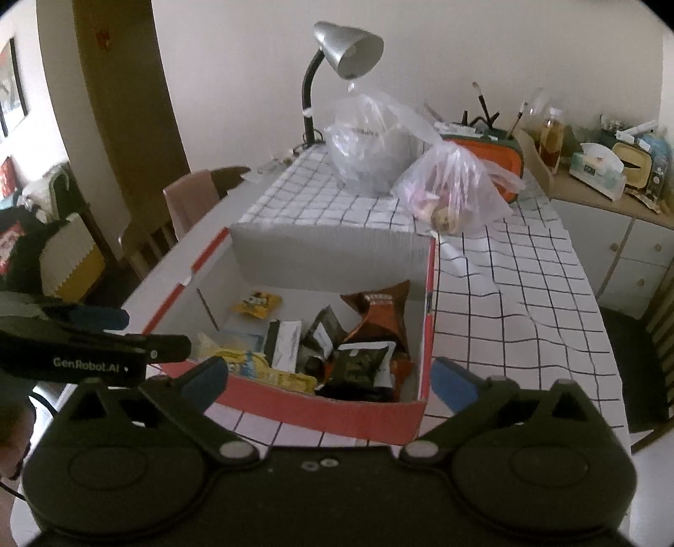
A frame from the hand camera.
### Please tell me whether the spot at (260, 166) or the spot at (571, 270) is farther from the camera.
spot at (260, 166)

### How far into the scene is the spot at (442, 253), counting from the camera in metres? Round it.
0.49

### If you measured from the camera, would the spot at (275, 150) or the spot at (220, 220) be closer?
spot at (220, 220)

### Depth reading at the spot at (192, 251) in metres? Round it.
0.58

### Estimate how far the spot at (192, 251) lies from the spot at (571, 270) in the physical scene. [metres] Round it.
0.71

